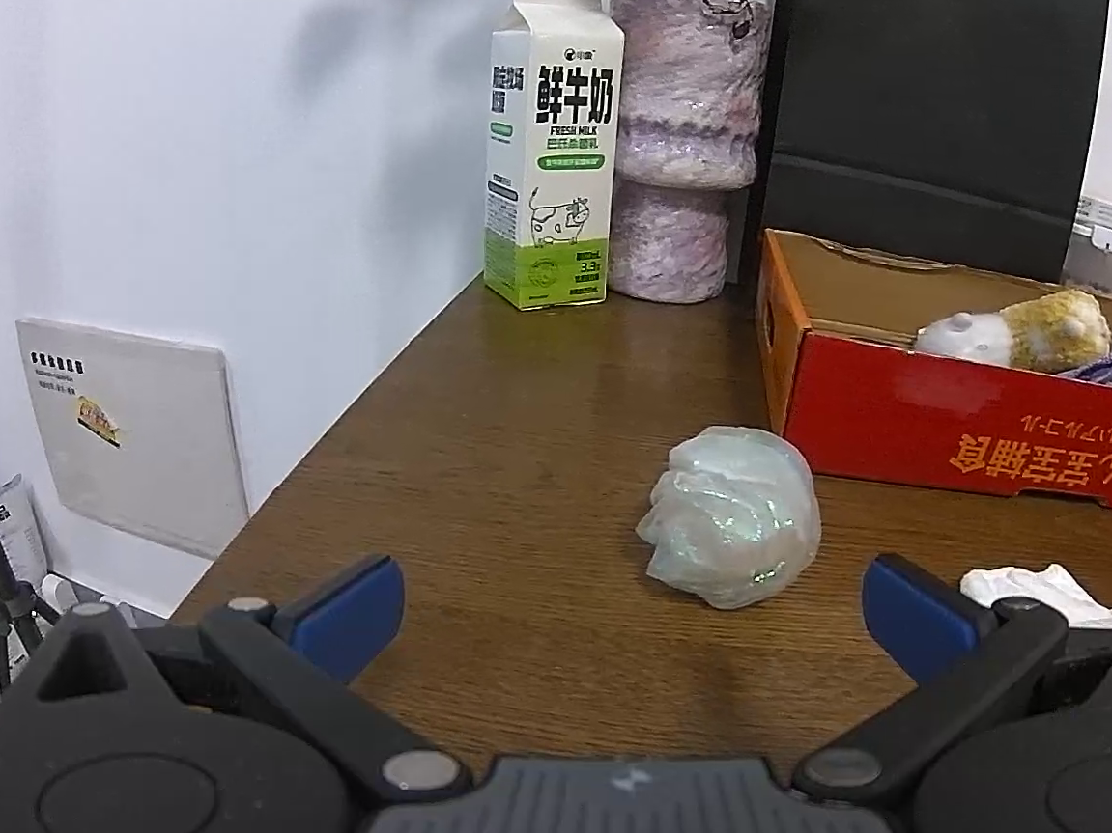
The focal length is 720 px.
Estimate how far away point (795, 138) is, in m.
0.492
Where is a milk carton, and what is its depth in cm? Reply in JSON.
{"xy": [554, 146], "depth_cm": 46.1}
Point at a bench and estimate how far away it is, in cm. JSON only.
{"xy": [483, 435], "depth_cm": 34.1}
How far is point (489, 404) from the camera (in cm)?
37.0
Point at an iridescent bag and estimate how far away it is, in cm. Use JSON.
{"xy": [728, 516], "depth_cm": 21.8}
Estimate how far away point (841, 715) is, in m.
0.203
